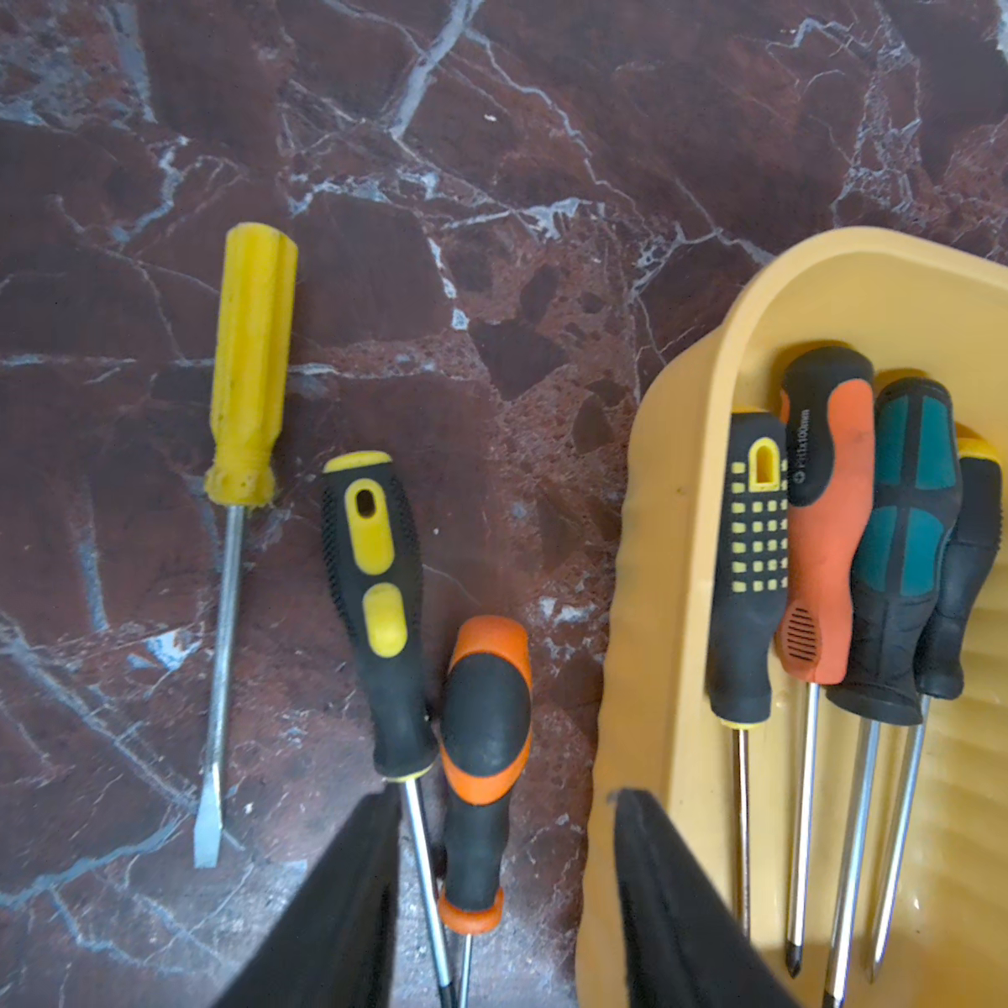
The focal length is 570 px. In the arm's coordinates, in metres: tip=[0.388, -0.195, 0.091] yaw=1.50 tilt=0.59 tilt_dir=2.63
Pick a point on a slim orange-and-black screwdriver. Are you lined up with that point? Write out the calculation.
Slim orange-and-black screwdriver: pixel (485, 742)
Where the gripper would land: (442, 712)
Offset right in the picture ≈ 0.010 m
Offset up in the picture ≈ -0.006 m
Picture right, in the arm's axes = (cos(yaw), sin(yaw)) = (cos(1.50), sin(1.50)) = (0.071, 0.997)
Picture up, in the arm's axes = (-sin(yaw), cos(yaw)) = (-0.997, 0.071)
Move = offset right × picture right + offset up × picture up = 0.010 × (0.071, 0.997) + (-0.006) × (-0.997, 0.071) = (0.007, 0.010) m
New position = tip + move = (0.388, -0.195) + (0.007, 0.010) = (0.395, -0.185) m
Distance to move = √(0.007² + 0.010²) = 0.012 m
Lined up (within 0.02 m)? 0.012 < 0.02, so yes
